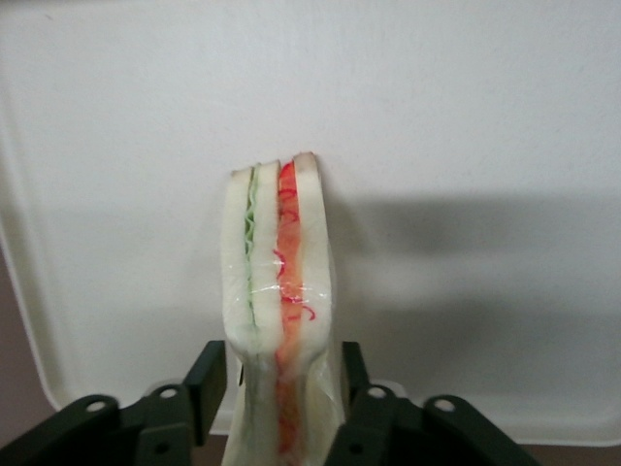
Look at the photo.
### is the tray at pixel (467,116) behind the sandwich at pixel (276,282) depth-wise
yes

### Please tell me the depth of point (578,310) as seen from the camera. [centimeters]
approx. 20.8 cm

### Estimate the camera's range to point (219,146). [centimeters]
approx. 20.5 cm

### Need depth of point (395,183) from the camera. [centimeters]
approx. 20.1 cm

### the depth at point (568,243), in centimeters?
approx. 20.0 cm

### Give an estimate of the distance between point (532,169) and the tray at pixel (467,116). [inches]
approx. 1.7 in

